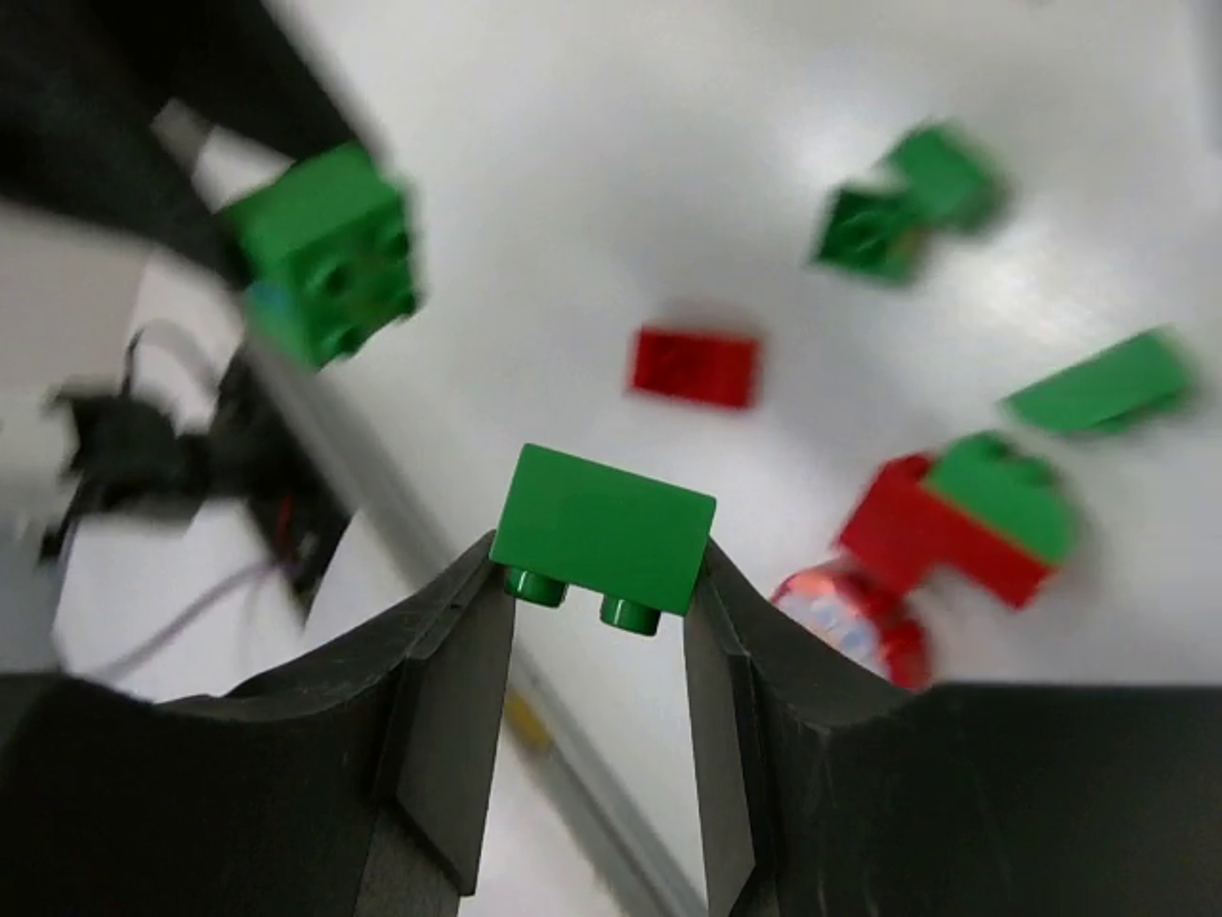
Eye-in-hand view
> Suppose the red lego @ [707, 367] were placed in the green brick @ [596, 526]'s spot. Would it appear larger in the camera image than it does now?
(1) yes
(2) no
1
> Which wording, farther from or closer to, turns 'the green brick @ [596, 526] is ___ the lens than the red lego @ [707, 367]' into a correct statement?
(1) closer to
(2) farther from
1
